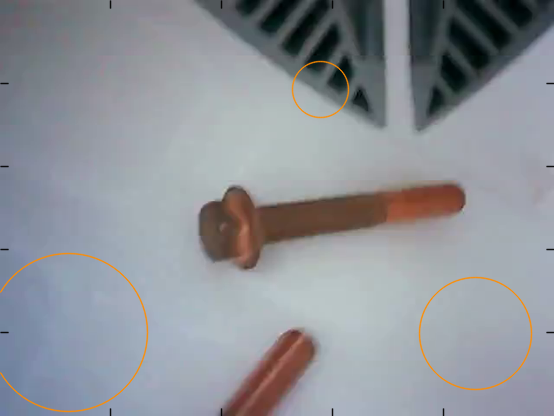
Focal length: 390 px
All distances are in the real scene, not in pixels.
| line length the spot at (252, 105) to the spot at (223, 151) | 1.2 in |
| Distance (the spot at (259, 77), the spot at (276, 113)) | 0.8 in |
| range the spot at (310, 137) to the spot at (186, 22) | 3.3 in |
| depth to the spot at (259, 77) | 7.8 in |
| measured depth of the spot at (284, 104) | 7.9 in |
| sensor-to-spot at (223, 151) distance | 8.4 in |
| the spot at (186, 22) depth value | 7.7 in |
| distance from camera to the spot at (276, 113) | 7.9 in |
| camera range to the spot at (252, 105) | 8.0 in |
